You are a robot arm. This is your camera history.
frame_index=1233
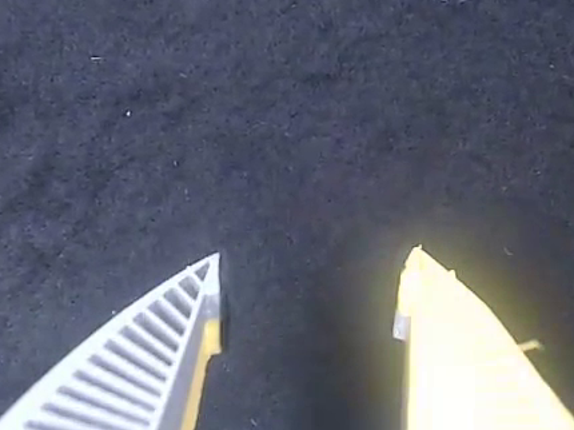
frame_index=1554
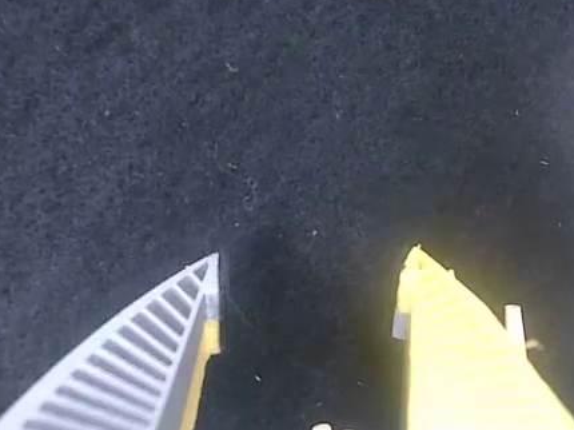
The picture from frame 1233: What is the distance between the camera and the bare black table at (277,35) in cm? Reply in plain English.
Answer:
17.4 cm or so.
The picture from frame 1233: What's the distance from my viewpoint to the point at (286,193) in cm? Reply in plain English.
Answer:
The depth is 17.3 cm.
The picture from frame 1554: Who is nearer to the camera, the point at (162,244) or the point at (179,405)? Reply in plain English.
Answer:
Pretty sure it's the point at (179,405).
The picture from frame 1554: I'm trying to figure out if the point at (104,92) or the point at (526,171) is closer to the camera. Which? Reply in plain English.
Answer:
The point at (104,92), by the look of it.
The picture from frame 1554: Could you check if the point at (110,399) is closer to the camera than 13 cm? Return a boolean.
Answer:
true
